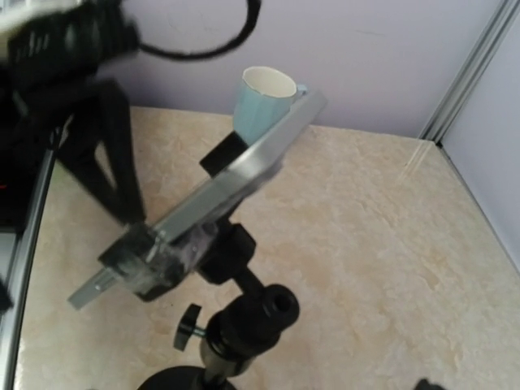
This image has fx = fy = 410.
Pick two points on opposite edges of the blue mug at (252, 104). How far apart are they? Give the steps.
Actual span ≈ 10.9 cm
Edge pixels: (233, 124), (283, 73)
Span in pixels = √((283 - 233)² + (124 - 73)²) = 71 px
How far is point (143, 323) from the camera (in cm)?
40.4
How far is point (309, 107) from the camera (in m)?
0.137
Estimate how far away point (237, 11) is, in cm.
61.6
